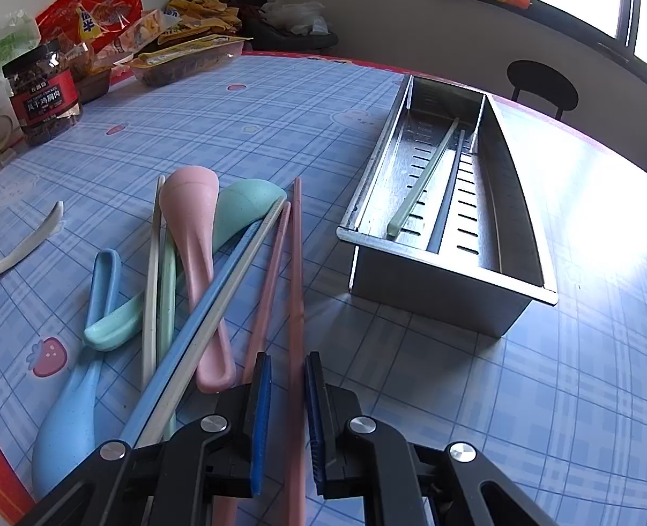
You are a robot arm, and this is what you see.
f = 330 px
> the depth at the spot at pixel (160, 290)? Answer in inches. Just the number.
5.5
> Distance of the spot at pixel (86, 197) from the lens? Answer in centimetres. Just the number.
21.3
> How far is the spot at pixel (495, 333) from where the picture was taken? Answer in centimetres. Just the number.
14.3
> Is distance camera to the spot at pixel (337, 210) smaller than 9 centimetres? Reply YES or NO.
NO
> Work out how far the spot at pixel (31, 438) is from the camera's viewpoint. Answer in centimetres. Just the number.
9.0
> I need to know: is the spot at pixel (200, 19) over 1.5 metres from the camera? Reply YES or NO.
NO
